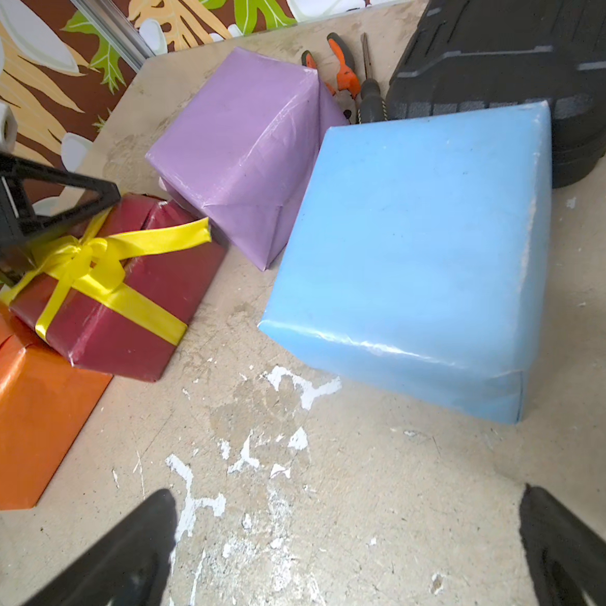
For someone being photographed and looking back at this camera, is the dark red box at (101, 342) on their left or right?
Right.
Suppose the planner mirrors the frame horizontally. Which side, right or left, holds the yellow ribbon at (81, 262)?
Right.
